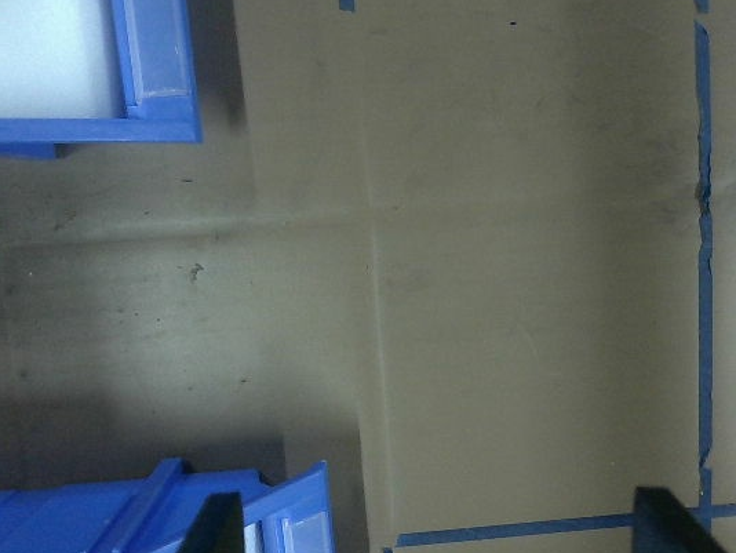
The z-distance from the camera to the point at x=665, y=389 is 450 millimetres.
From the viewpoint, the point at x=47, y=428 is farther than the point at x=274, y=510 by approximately 85 millimetres.
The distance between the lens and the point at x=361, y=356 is 445 millimetres.
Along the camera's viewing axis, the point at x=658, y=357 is 447 millimetres out.
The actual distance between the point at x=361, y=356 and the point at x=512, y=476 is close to 141 millimetres.
